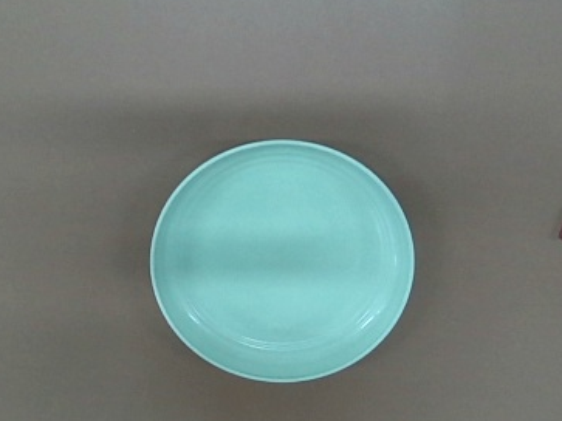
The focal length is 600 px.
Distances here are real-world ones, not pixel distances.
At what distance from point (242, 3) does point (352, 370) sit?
0.305 meters

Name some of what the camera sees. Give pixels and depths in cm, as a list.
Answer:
- green plate [281, 260]: 46.9 cm

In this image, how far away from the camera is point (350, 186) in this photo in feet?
1.459

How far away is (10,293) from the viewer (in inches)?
18.91

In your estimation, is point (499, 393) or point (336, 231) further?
point (499, 393)

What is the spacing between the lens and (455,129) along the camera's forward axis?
443 mm

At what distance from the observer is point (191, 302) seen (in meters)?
0.473

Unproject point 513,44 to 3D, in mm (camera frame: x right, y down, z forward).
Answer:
(162, -116, 425)

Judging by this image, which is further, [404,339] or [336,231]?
[404,339]

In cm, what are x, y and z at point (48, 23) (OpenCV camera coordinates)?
(-16.3, -13.1, 41.6)

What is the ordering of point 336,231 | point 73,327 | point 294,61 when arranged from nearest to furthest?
point 294,61
point 336,231
point 73,327

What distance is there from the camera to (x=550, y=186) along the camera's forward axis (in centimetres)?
45.8

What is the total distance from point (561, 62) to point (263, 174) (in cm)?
22.4

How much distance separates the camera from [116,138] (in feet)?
1.449

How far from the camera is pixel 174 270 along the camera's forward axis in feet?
1.516

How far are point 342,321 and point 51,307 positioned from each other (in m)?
0.238

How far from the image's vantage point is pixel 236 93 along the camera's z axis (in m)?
0.433

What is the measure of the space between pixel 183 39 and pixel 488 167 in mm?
242
